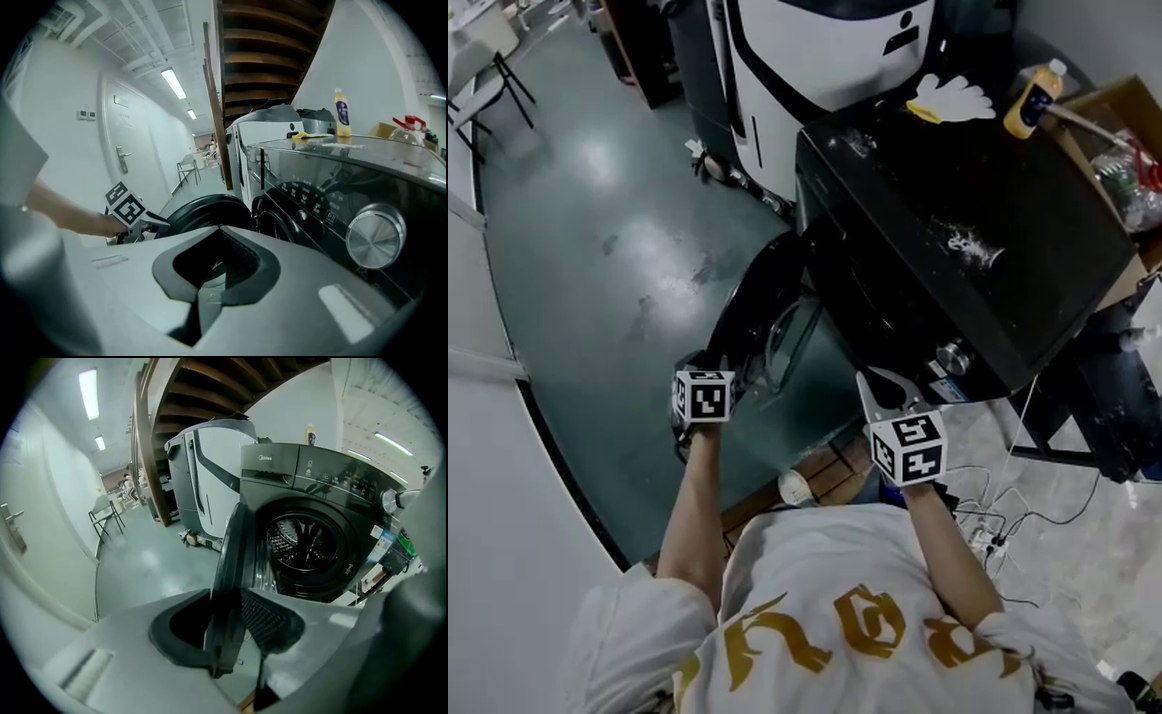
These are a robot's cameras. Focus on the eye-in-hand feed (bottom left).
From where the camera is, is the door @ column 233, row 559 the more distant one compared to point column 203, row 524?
no
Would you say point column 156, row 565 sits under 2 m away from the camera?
yes
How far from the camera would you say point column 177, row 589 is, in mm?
755 mm
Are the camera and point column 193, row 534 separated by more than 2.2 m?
no
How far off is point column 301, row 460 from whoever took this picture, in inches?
8.2 in
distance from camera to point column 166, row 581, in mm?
809 mm
